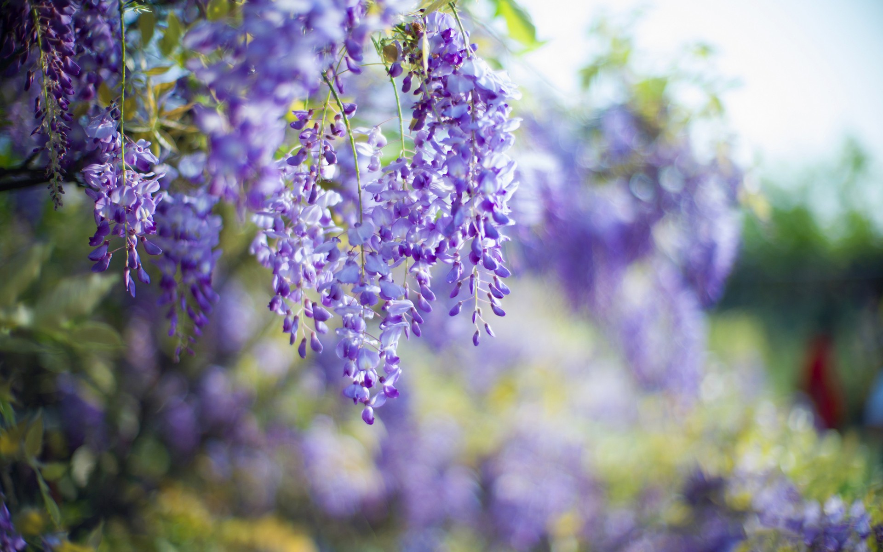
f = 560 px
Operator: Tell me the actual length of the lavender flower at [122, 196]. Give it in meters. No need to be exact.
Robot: Best guess, 0.12 meters.
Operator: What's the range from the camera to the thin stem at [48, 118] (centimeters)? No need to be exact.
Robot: Somewhere near 36 centimeters.
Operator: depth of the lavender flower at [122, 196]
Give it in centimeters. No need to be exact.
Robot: Roughly 36 centimeters.
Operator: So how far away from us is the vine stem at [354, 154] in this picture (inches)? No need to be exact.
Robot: Estimated at 14 inches.
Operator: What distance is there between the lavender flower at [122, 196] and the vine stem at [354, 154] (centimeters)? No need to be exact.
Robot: 15 centimeters
